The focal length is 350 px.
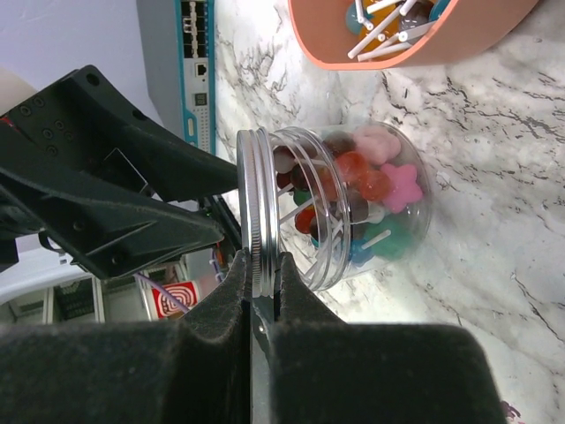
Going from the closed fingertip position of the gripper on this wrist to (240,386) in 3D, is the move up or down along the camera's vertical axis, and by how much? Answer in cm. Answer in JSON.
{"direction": "down", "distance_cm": 2.1}

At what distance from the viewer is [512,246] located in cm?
13.4

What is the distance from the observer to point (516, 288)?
5.36 inches

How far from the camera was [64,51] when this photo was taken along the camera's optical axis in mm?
579

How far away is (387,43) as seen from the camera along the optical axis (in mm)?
131

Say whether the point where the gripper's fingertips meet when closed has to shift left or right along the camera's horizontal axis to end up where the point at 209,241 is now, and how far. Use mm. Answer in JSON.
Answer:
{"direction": "left", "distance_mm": 35}

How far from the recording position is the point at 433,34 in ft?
0.319

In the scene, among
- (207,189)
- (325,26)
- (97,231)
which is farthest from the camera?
(207,189)

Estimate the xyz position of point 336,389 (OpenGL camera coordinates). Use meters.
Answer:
(0.005, -0.016, -0.031)

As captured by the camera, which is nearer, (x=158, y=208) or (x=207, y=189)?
(x=158, y=208)

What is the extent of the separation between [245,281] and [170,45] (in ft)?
1.302

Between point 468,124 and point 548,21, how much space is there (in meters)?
0.040

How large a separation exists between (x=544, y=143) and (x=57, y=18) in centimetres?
69.3

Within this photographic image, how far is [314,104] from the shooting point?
0.238 metres

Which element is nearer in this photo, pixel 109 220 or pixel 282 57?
pixel 109 220

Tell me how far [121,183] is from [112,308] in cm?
295.2

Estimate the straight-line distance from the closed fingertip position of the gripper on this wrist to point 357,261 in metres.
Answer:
0.041

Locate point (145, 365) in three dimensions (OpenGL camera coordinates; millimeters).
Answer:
(-15, -16, -37)

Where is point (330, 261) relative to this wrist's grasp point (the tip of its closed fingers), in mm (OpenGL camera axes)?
(26, -1, -4)

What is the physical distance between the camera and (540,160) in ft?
0.390

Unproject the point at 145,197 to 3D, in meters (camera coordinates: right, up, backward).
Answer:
(-0.071, 0.009, -0.175)

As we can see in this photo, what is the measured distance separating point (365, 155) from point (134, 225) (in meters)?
0.122

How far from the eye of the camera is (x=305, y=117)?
0.253 m

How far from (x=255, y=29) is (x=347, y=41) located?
160 millimetres

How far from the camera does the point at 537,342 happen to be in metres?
0.133

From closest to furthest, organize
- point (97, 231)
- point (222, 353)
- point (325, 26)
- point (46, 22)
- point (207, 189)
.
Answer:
point (222, 353), point (325, 26), point (97, 231), point (207, 189), point (46, 22)
